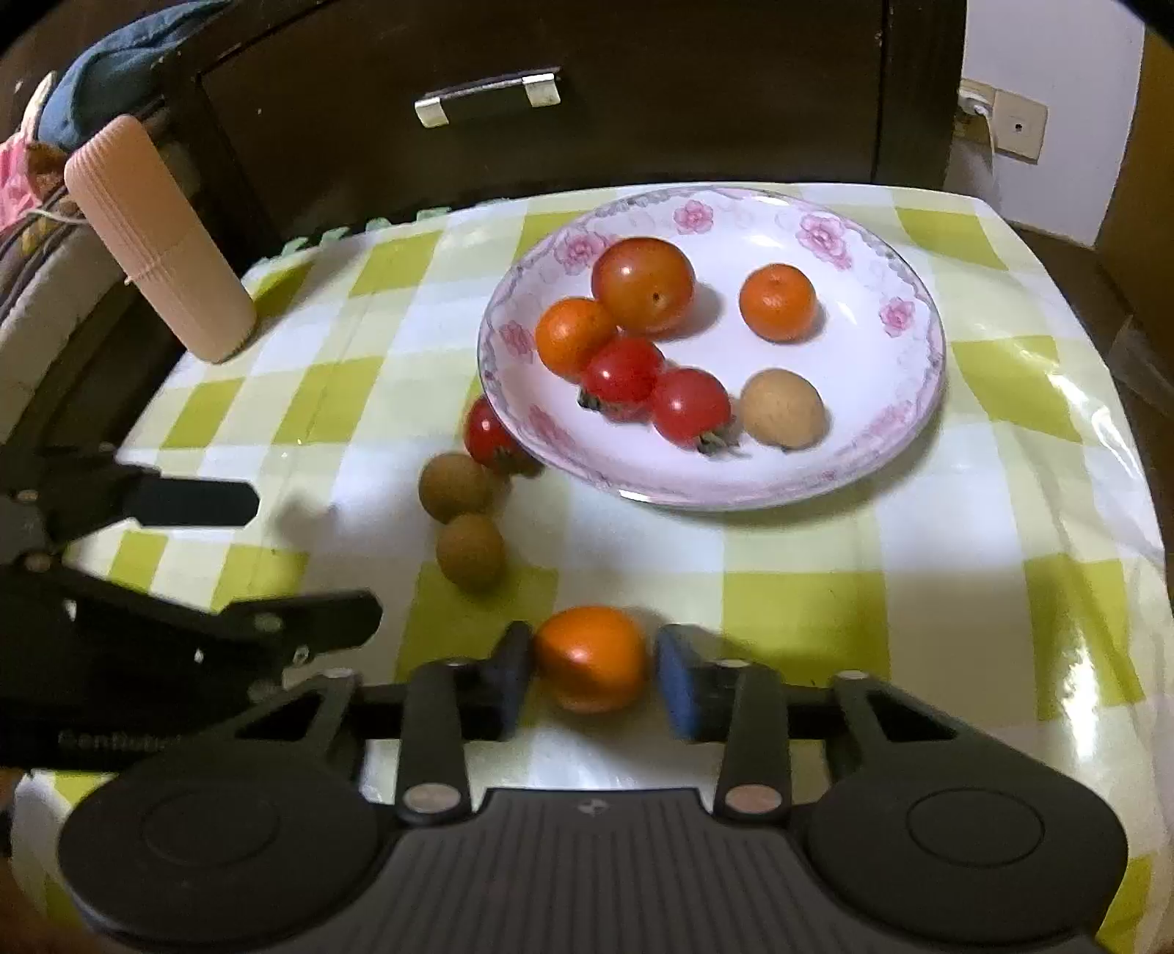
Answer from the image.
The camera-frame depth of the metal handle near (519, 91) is 24.3 centimetres.
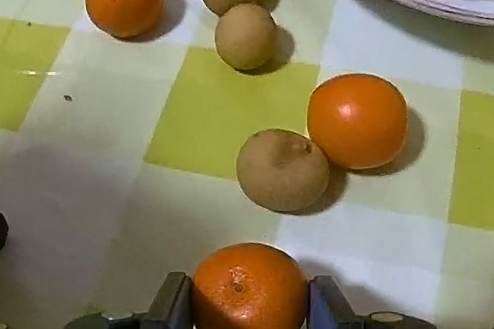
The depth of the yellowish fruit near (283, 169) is 18.5 centimetres.
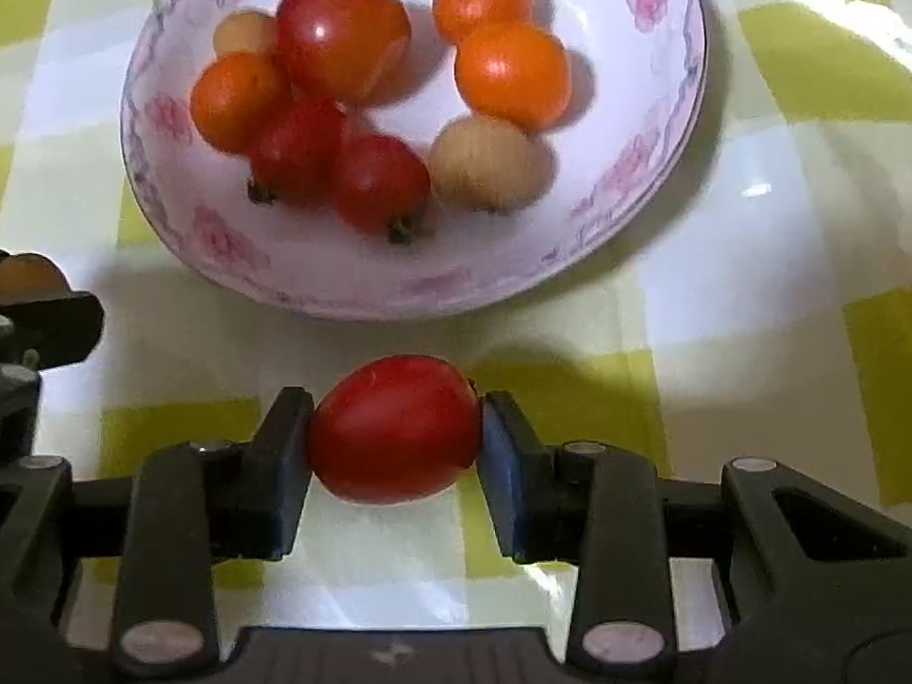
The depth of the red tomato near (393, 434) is 13.2 centimetres.
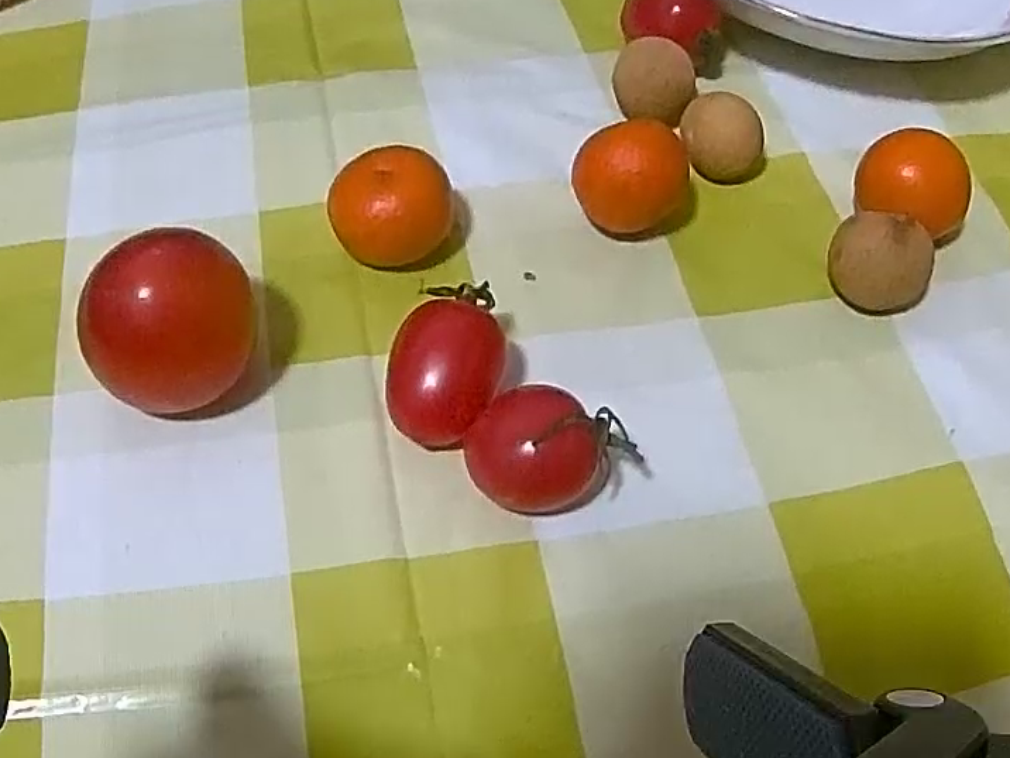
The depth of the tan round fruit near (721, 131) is 28.6 centimetres.
